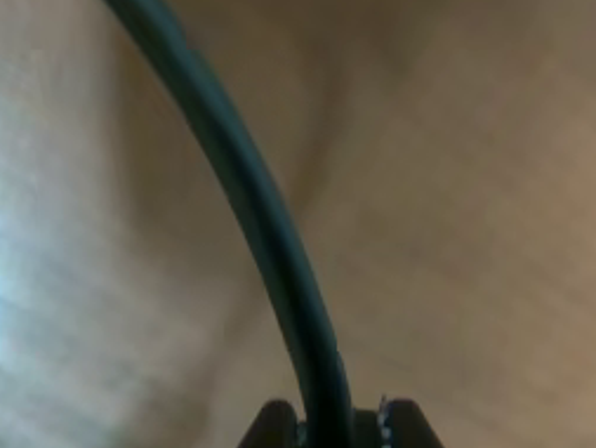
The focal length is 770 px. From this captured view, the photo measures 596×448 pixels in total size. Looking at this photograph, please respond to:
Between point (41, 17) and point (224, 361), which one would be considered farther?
point (224, 361)

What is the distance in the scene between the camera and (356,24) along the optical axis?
0.451ft

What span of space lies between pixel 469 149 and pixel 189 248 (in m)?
0.06

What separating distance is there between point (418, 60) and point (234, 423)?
8.0cm

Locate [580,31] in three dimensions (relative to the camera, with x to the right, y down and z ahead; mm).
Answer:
(57, -38, 148)

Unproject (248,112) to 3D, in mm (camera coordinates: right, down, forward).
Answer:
(-9, -20, 138)

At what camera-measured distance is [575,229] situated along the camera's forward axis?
0.16 m

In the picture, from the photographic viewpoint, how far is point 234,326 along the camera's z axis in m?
0.15

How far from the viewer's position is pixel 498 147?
152mm

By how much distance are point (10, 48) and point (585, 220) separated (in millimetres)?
118

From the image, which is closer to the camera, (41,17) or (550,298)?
(41,17)

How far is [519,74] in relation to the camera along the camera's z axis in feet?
0.48

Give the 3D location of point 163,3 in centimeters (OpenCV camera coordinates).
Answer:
(-2.2, -3.7, 12.7)

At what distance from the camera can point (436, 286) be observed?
0.519 feet

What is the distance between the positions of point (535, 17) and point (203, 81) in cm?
6.6

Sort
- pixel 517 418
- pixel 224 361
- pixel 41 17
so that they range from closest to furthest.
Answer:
pixel 41 17 → pixel 224 361 → pixel 517 418

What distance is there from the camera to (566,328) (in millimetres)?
169

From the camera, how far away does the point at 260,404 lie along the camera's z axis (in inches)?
6.16

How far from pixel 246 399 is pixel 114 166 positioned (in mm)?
54

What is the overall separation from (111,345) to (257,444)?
72mm

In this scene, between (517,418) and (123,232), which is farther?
(517,418)

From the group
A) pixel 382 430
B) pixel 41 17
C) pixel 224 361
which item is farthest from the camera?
pixel 224 361

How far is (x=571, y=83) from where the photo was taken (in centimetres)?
15.1
